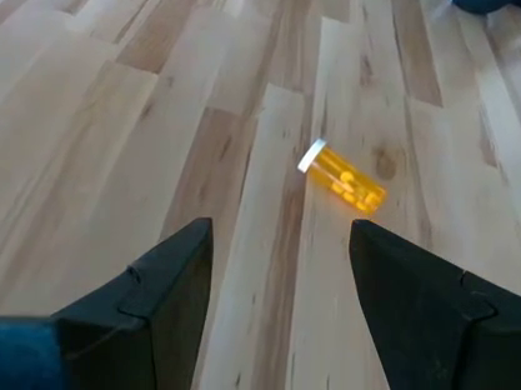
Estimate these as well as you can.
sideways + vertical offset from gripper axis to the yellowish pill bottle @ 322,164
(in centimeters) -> You'd move 4.1 cm right and 4.4 cm down.
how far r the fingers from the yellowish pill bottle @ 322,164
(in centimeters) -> My estimate: 19.6 cm.
